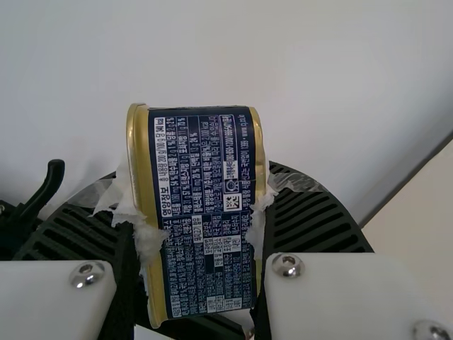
Input: Distance of the navy label from the lens? A rough figure will do.
Output: 0.10m
Input: Set the gripper width for the navy label: how wide is it? A rough figure will do.
Output: 0.03m
Input: From end to end, how long is the navy label? A rough figure will do.
Output: 0.08m
